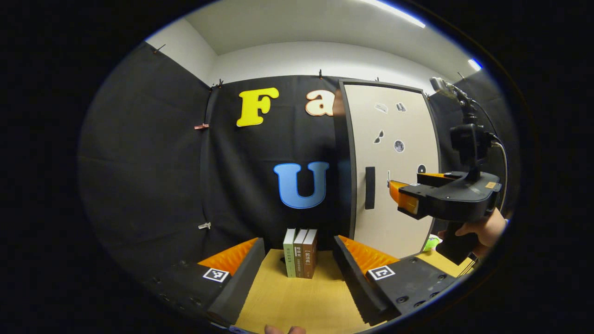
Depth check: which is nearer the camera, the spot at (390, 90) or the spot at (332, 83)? spot at (390, 90)
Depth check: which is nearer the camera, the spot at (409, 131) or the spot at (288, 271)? spot at (409, 131)
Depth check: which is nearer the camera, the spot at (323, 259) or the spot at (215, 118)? spot at (323, 259)
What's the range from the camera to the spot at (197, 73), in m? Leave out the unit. 0.769
